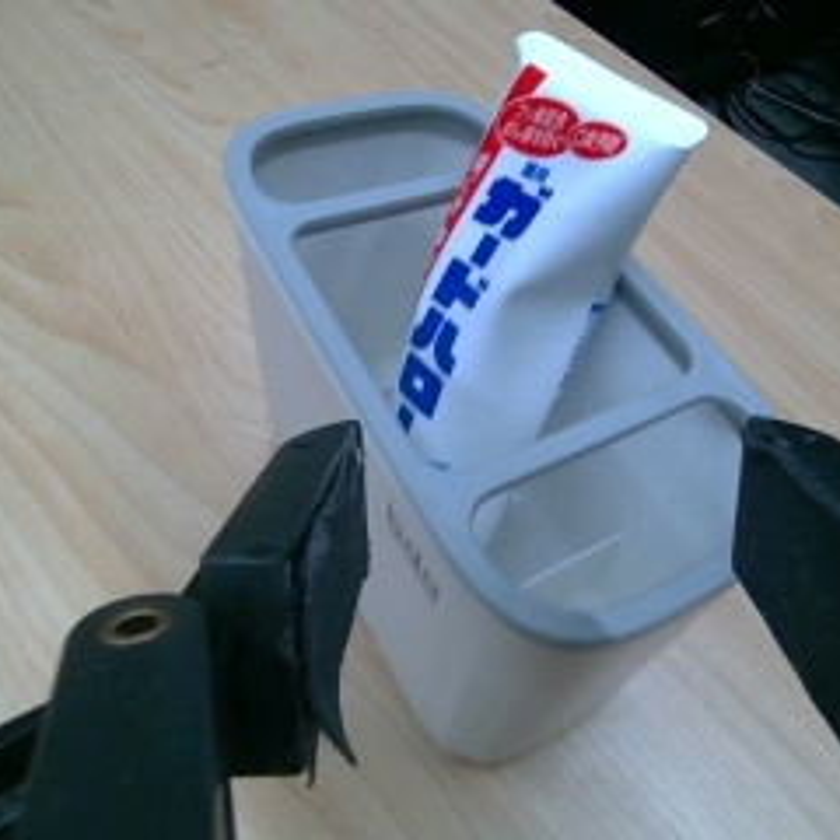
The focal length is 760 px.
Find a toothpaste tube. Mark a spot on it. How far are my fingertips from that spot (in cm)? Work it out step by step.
Where the fingertips would meet: pixel (551, 478), depth ~ 11.2 cm
Toothpaste tube: pixel (589, 141), depth ~ 14.2 cm
Forward = object depth - fingertip depth = 14.2 - 11.2 = 3.0 cm
Right of the fingertips ~ 1.0 cm
Down from the fingertips ~ -6.1 cm
Straight-line distance = sqrt(forward**2 + right**2 + down**2) = sqrt(3.0**2 + 1.0**2 + (-6.1)**2) = 6.9 cm
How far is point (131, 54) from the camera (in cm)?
38.2
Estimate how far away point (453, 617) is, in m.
0.137
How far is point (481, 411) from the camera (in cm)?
16.5
